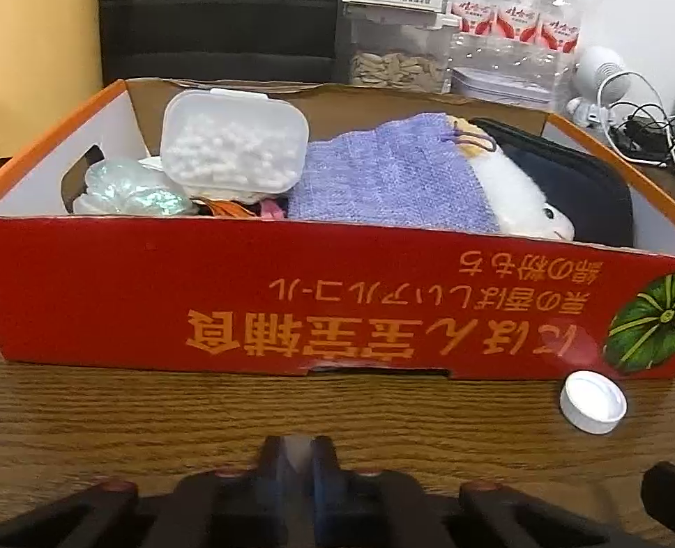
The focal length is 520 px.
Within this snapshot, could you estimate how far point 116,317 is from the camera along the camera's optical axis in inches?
6.96

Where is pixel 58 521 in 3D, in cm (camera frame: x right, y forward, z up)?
(-4.7, 7.1, -4.1)

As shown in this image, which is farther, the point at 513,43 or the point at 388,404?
the point at 513,43

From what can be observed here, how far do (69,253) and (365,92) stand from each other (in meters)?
0.259

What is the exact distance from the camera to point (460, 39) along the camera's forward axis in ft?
1.875

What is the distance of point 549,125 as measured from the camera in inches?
14.64

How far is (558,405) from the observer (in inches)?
7.97

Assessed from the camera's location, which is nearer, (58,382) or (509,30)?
(58,382)

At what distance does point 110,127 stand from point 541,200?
0.853 ft

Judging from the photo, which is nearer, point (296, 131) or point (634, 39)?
point (296, 131)

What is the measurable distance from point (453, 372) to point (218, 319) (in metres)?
0.096

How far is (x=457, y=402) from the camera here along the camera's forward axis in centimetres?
19.9

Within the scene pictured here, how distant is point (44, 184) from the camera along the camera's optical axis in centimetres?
21.5

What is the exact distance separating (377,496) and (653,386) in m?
0.196

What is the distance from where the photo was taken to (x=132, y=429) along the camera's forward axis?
0.558ft

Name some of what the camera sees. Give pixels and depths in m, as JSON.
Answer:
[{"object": "red box", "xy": [345, 303], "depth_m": 0.180}, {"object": "yellow flask", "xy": [28, 7], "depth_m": 0.332}]

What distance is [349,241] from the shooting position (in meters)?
0.166

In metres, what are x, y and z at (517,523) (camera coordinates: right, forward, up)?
(0.033, 0.081, -0.043)
